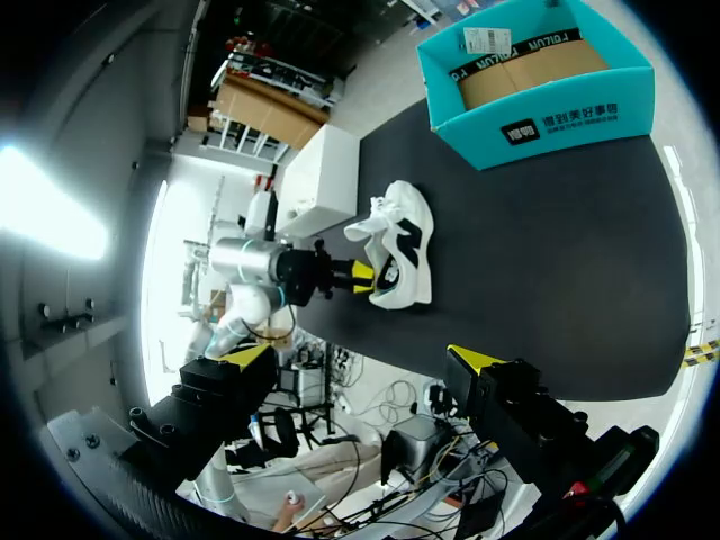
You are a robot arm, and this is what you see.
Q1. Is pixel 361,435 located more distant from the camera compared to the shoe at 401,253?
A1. Yes.

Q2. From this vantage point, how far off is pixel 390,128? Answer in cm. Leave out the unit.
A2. 64.4

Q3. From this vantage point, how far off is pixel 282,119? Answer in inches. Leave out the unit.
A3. 117.6

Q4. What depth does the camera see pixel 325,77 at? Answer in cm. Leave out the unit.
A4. 285.6

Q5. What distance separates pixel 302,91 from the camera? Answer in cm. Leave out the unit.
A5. 274.9

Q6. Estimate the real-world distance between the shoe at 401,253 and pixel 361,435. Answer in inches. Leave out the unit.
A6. 73.2

